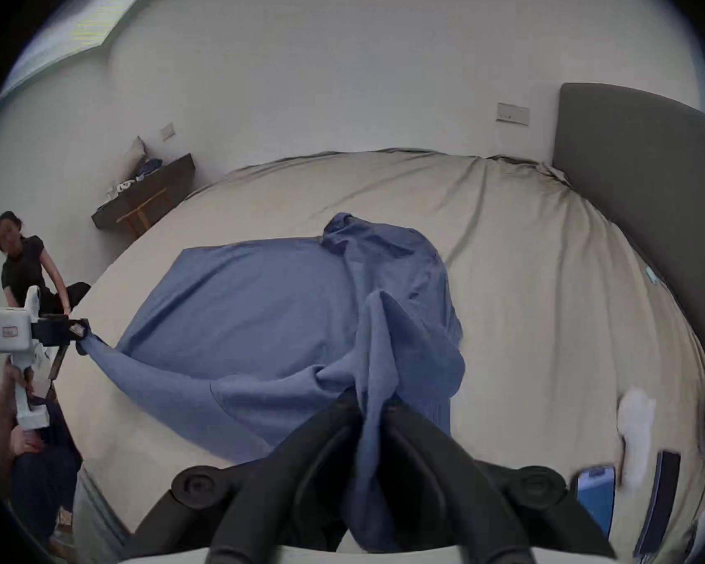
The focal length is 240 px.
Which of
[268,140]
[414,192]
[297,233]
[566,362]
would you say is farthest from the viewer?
[268,140]

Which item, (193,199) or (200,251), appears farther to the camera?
(193,199)

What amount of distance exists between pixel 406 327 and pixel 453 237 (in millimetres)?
376

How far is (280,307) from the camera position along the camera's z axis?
35.8 cm

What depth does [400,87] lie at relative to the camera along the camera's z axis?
0.867 m

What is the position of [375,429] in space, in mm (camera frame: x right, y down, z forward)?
(8, 59, 83)

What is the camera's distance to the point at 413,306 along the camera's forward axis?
298mm

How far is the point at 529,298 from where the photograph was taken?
297mm

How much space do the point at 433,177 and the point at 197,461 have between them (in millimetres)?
915

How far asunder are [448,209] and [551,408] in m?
0.479

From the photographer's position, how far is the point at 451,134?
0.962 meters

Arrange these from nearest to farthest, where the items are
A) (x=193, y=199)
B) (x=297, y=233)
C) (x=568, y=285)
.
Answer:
(x=568, y=285)
(x=297, y=233)
(x=193, y=199)

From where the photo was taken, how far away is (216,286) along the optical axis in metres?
0.427

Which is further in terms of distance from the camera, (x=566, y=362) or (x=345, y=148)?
(x=345, y=148)

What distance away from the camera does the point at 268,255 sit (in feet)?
1.562

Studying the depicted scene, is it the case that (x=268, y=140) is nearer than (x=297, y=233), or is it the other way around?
(x=297, y=233)

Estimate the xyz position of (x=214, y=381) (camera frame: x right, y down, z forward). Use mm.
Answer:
(-183, 127, 259)

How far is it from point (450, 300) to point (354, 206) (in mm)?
387

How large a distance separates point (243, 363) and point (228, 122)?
1.529 metres

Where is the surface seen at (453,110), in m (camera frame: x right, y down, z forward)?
(0.467, -0.837, 0.878)

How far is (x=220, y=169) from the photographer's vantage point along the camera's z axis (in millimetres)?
1377

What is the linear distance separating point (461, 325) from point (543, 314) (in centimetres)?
13.9

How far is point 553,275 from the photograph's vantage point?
322 mm
